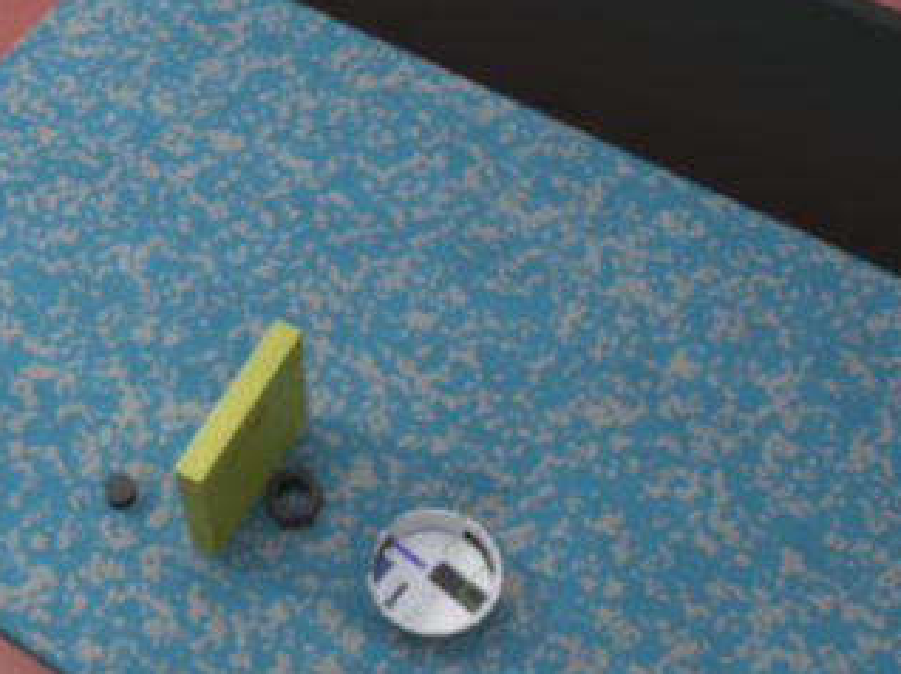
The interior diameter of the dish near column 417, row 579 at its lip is 8.7 cm.
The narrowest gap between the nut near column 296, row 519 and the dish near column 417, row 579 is 5.1 cm.
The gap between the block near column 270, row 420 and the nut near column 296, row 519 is 0.7 cm.
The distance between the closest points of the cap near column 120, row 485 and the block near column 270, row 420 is 5.4 cm.
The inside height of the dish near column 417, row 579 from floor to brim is 2.3 cm.
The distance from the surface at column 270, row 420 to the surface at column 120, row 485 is 12.6 cm.
